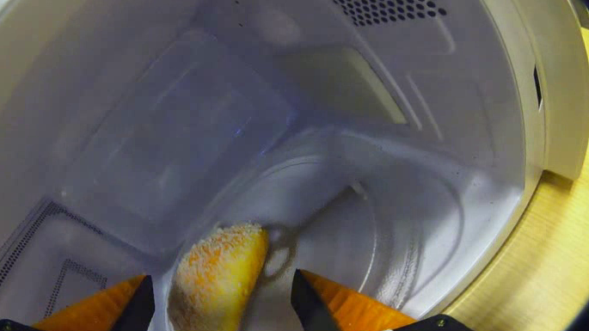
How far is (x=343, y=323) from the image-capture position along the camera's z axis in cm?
9.2

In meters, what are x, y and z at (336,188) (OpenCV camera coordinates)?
(0.033, 0.020, 0.212)

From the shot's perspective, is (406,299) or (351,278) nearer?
(406,299)

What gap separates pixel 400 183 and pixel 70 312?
0.655ft

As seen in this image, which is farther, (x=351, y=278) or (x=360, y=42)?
(x=351, y=278)

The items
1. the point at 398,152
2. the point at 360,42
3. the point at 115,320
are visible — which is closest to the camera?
the point at 115,320

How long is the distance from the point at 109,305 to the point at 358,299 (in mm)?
114

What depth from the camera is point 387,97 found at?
0.486 ft

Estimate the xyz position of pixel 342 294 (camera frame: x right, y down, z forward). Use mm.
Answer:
(27, 68, 117)

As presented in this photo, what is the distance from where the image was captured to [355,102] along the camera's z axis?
0.18 m

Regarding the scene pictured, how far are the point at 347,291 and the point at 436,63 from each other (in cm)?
12.0

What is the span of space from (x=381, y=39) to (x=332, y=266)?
15.2cm

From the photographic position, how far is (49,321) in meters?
0.06

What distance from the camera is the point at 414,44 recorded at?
0.311ft

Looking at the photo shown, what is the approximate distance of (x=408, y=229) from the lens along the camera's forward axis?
0.502 feet

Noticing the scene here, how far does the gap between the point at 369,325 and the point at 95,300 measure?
0.395 ft

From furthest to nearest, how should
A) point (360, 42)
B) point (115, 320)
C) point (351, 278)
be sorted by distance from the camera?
point (351, 278)
point (360, 42)
point (115, 320)

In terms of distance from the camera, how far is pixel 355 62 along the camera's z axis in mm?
139

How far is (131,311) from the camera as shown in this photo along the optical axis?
88 millimetres

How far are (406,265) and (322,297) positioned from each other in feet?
0.19

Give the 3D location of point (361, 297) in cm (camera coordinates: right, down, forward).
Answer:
(3.6, 6.9, 11.3)

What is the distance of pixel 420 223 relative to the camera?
151 millimetres
